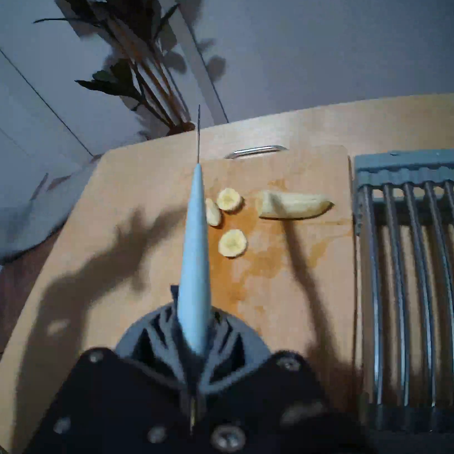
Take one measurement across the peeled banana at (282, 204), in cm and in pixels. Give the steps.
Physical size ≈ 7.7 cm
Endpoints: (256, 203), (328, 208)
Size in pixels = √((328 - 256)² + (208 - 203)²) = 72 px
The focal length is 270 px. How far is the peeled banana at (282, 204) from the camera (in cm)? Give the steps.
Depth = focal length · physical size / size in pixels = 270 · 7.7 / 72 = 28.9 cm
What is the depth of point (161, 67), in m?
1.292
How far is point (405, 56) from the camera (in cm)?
99.1
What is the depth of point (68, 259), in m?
0.469
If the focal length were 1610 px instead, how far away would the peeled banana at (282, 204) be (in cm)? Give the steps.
Depth = focal length · physical size / size in pixels = 1610 · 7.7 / 72 = 172.2 cm
